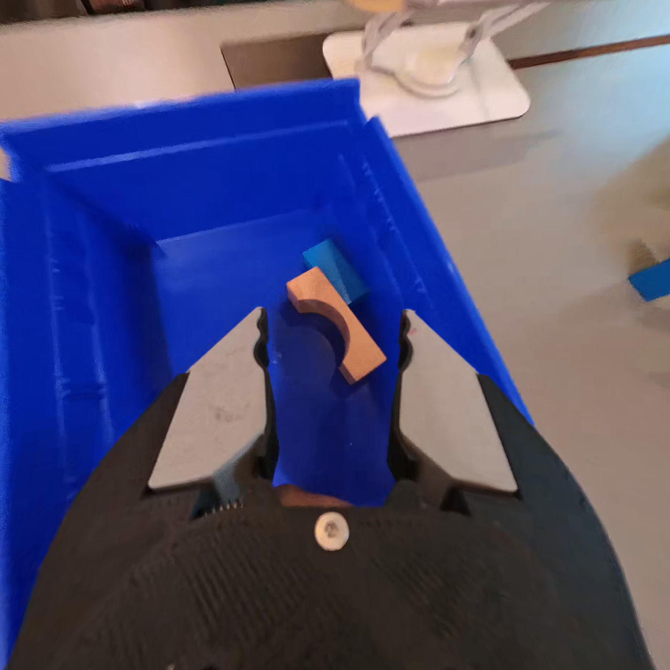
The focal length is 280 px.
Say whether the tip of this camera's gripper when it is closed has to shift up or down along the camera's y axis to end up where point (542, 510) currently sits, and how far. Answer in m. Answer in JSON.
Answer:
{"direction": "down", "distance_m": 0.050}

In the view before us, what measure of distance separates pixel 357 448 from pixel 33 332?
0.20m

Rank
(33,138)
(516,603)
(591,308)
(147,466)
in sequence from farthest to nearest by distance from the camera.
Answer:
(591,308)
(33,138)
(147,466)
(516,603)

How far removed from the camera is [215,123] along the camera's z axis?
182mm

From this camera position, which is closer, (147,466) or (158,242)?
(147,466)

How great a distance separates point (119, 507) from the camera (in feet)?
0.19

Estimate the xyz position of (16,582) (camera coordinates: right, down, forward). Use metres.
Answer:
(-0.114, 0.089, 0.101)

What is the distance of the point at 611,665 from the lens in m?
0.04

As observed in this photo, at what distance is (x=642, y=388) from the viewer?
0.827 ft

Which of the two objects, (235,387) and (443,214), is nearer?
(235,387)

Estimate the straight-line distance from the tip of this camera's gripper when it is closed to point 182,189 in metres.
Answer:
0.16

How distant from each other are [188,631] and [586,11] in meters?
0.75

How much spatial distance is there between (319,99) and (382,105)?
17.9cm

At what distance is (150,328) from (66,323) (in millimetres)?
70

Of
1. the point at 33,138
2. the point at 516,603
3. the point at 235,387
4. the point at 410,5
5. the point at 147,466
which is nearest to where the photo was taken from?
the point at 516,603

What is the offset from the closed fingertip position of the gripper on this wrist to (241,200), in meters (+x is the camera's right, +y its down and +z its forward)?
(-0.079, -0.100, 0.086)

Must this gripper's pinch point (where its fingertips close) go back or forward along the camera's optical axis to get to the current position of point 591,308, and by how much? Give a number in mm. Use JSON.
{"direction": "forward", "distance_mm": 119}

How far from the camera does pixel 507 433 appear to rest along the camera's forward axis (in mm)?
72

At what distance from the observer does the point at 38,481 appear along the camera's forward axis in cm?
11.7

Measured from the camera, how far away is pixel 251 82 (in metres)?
0.32

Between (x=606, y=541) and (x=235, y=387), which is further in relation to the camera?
(x=235, y=387)

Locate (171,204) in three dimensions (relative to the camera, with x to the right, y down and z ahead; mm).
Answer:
(-129, -103, 221)

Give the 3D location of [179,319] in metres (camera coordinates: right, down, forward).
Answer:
(-0.127, -0.013, 0.230)

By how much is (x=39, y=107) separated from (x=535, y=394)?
547mm

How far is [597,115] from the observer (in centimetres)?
35.2

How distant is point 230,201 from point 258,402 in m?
0.21

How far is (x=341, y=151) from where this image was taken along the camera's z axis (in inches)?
8.90
